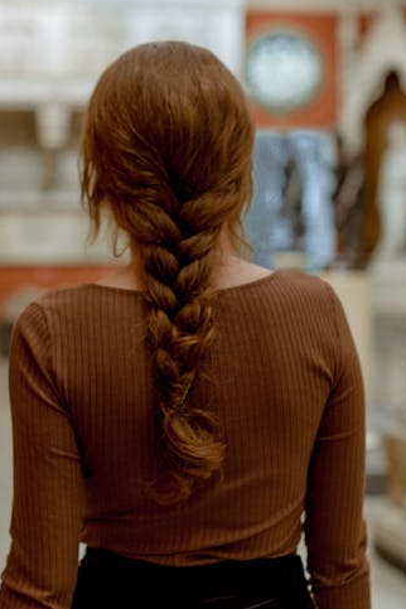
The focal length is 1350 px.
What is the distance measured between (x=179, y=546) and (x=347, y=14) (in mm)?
16271

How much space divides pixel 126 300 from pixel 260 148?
15.9ft

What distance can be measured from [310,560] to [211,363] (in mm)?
344

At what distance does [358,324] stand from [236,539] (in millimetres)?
4928

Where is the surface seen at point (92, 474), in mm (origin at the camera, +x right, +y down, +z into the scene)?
(-125, 193, 1525)

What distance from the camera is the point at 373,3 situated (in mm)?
17224

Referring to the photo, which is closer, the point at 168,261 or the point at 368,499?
the point at 168,261

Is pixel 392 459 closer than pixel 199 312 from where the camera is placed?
No

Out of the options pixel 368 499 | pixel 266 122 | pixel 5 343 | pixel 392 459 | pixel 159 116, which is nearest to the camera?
pixel 159 116

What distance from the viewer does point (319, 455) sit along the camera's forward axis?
1.63m

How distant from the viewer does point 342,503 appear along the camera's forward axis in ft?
5.44

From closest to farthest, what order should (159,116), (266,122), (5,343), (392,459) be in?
(159,116) < (392,459) < (5,343) < (266,122)

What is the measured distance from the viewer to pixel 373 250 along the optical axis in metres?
17.7

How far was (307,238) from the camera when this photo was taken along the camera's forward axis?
837cm

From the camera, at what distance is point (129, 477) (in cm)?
150

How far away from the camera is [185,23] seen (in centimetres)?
1618

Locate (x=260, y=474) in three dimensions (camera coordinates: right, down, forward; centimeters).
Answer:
(7, 20, 155)

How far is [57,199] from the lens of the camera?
16953mm

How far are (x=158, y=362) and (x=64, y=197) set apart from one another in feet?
51.6

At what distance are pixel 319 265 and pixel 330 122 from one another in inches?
404

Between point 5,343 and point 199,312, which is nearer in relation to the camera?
point 199,312

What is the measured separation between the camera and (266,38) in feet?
56.1

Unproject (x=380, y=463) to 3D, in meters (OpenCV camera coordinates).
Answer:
(0.96, 0.86, 7.32)
